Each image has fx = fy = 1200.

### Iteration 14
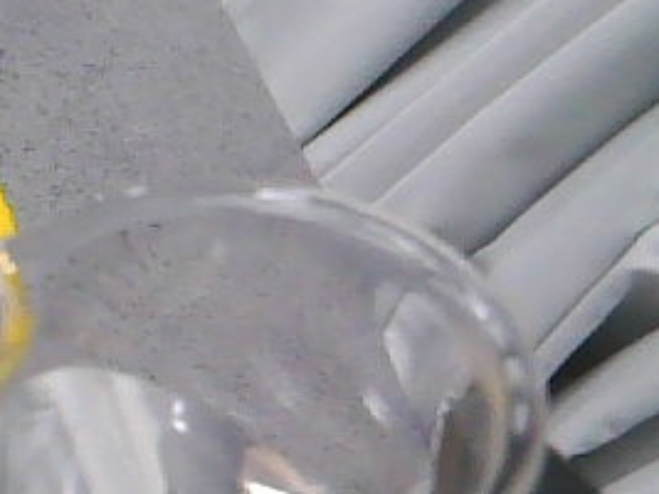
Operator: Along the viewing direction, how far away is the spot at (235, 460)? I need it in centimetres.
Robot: 13.5 centimetres.

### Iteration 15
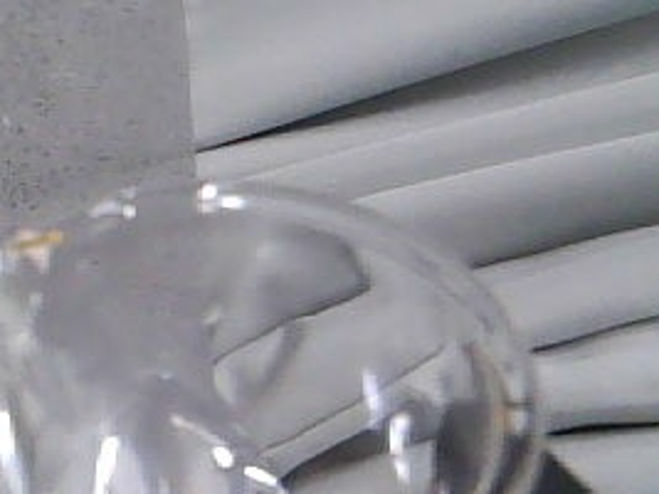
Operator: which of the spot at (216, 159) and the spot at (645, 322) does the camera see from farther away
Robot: The spot at (216, 159) is the more distant one.
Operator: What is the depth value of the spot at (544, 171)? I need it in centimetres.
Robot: Approximately 59.2 centimetres.
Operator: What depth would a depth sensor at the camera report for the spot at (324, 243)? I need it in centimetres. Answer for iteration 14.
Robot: It's 11.7 centimetres away.
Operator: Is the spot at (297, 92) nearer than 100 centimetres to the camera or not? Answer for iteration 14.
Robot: Yes.
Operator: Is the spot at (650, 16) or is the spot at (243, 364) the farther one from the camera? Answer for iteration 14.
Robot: It would be the spot at (650, 16).
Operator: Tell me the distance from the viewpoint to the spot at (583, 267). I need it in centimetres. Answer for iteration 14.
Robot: 57.9 centimetres from the camera.
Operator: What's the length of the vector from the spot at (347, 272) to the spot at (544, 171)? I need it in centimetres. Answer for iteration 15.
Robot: I'd say 48.1 centimetres.
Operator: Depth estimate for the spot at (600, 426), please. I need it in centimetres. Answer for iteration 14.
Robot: Somewhere near 57.7 centimetres.
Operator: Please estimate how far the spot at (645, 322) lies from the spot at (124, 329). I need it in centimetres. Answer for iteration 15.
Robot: Roughly 47.0 centimetres in a straight line.
